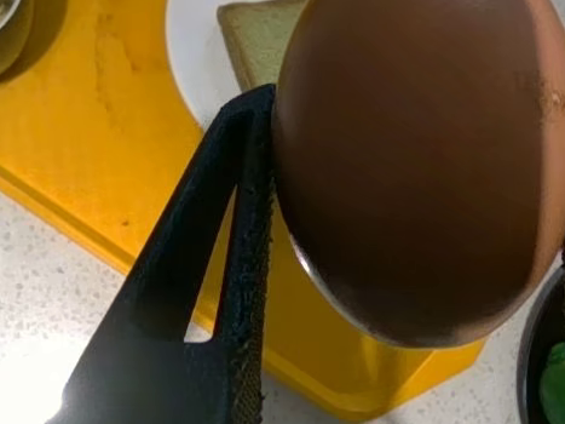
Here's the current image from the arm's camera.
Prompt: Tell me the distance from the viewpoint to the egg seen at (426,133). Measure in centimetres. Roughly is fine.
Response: Maybe 9 centimetres.

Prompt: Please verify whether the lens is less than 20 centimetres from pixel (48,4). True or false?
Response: False

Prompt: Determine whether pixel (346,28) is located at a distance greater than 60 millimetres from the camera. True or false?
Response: True

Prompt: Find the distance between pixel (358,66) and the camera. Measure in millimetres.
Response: Roughly 94 millimetres.

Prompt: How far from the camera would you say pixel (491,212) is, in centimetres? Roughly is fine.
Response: That's 9 centimetres.

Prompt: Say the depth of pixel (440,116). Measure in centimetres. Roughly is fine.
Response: The camera is 9 centimetres from pixel (440,116).

